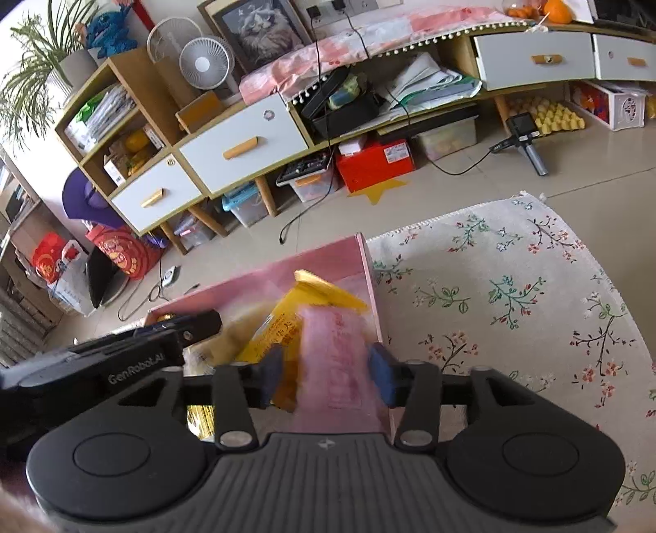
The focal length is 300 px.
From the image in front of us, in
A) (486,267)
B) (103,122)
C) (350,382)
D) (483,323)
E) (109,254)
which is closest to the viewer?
(350,382)

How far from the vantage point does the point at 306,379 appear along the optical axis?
0.125 m

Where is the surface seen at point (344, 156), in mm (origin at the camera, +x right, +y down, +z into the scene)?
(61, -381, 897)

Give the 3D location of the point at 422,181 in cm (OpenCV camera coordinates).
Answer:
(29.7, -29.6, 86.1)

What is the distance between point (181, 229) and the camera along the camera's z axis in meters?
1.124

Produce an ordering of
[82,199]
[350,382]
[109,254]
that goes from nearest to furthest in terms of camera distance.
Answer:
1. [350,382]
2. [82,199]
3. [109,254]

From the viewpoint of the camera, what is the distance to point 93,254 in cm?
119.4

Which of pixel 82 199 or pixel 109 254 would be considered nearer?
pixel 82 199

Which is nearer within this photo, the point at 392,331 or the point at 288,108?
the point at 392,331

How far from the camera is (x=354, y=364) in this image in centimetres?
12.9

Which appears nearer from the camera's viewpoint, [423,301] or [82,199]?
[423,301]

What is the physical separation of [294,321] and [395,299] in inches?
3.42

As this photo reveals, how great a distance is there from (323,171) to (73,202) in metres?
1.047

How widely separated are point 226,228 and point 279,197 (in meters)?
0.252

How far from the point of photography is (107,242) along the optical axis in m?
1.133

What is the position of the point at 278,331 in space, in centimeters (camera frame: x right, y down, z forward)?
(-3.2, 3.6, 20.9)

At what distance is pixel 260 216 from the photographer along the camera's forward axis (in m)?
1.100

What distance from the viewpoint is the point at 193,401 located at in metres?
0.082

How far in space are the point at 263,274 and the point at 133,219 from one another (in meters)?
1.049

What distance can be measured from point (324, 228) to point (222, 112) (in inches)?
19.18

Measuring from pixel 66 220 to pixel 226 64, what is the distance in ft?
4.600

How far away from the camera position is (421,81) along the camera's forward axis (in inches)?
28.19

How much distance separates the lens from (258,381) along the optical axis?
0.305ft
